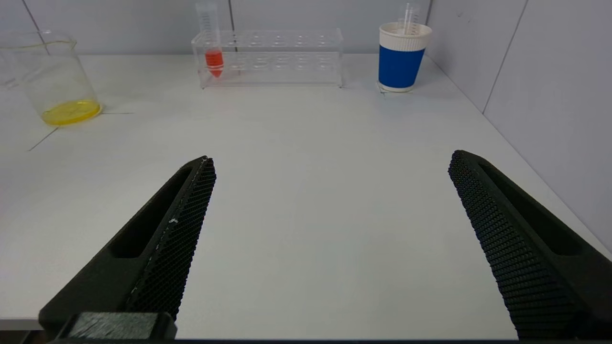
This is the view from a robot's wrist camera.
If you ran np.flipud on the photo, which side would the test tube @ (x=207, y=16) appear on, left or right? Left.
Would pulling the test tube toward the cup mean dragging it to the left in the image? No.
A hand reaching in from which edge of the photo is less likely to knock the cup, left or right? Left.
